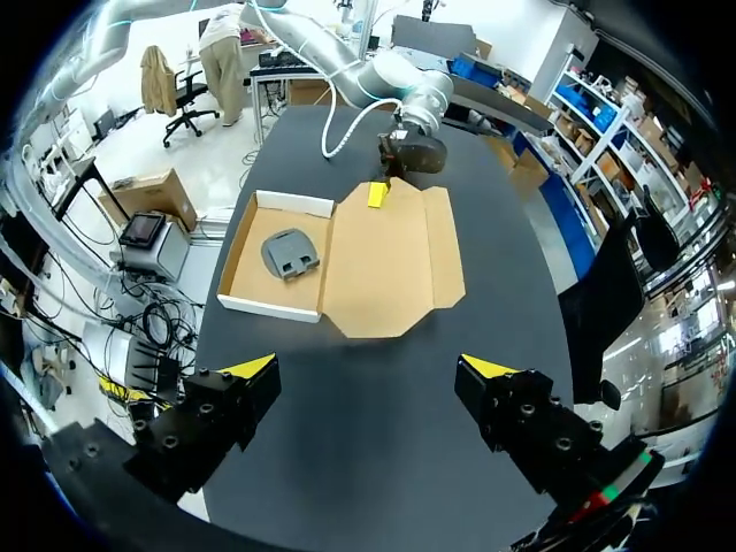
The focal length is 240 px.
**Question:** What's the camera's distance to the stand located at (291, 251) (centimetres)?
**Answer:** 35.5 centimetres

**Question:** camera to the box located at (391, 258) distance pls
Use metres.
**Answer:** 0.314 metres

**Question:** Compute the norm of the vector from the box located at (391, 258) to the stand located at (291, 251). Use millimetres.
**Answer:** 154 millimetres

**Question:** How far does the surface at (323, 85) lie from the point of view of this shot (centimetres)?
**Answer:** 113.6 centimetres

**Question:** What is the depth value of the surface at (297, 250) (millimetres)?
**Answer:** 358 millimetres

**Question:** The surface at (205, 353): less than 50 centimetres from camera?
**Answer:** yes

